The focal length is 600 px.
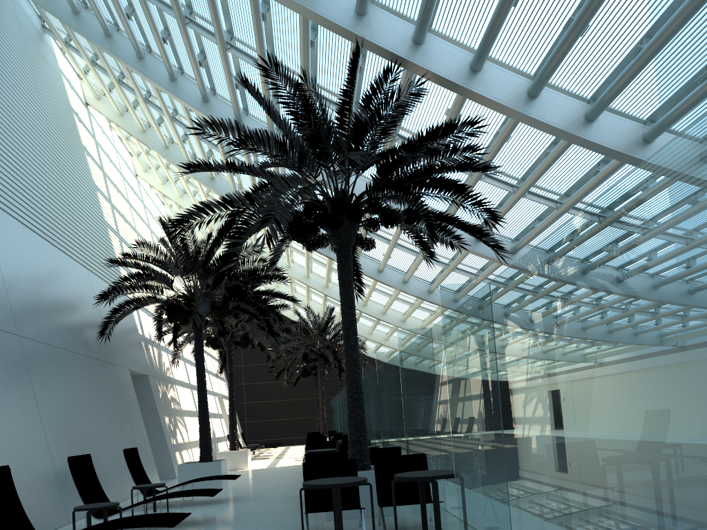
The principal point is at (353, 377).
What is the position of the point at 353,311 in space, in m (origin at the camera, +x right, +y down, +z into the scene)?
(0.01, -1.01, 9.28)

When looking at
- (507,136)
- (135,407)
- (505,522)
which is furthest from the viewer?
(135,407)

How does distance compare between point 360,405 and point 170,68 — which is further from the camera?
point 170,68

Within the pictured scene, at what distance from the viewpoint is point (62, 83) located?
60.3 feet

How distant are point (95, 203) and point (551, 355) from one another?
17.1 m

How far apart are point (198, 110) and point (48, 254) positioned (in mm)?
5286

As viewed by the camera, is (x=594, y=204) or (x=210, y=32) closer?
(x=594, y=204)

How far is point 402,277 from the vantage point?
69.7 feet

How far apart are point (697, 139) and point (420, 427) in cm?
618

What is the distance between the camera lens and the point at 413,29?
29.9 feet

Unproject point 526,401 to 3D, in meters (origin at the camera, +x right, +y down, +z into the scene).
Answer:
(1.48, 0.21, 5.16)

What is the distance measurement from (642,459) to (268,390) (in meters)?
36.6

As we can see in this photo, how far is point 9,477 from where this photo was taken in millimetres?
6860

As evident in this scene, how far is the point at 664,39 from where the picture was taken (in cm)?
725

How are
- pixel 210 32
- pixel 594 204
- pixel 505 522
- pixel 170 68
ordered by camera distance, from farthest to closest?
pixel 170 68 > pixel 210 32 > pixel 505 522 > pixel 594 204

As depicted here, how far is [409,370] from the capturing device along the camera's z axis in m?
8.70

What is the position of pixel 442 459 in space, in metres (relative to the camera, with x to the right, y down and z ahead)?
(1.27, 1.17, 8.58)

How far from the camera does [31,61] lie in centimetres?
1579

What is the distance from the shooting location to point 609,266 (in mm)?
3629

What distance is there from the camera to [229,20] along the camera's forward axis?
38.4 feet

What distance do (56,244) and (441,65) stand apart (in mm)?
9250

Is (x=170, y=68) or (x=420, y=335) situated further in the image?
(x=170, y=68)

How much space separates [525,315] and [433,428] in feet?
12.6
